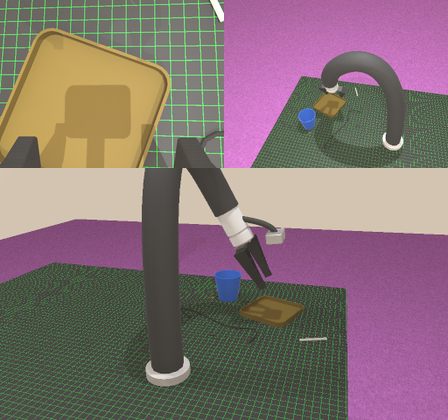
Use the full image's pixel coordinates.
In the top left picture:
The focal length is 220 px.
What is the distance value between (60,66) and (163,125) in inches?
4.55

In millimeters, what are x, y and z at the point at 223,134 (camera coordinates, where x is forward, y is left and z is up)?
(199, -99, -45)

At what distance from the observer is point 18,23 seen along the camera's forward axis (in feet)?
0.74

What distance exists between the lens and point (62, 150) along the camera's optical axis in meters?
0.21

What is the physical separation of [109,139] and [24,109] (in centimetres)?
8.8

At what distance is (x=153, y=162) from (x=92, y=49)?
12.1 centimetres

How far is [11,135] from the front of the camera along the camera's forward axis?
0.700ft

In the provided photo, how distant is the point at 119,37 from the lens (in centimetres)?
21.7

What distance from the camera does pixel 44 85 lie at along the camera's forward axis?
0.21 meters

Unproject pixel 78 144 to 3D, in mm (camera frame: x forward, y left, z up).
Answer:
(208, 32, -58)

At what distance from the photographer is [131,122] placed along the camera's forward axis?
0.21 m

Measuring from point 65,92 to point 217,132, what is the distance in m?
0.14

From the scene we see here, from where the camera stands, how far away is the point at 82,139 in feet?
0.68

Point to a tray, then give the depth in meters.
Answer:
(83, 110), 0.211 meters

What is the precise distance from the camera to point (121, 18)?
219mm
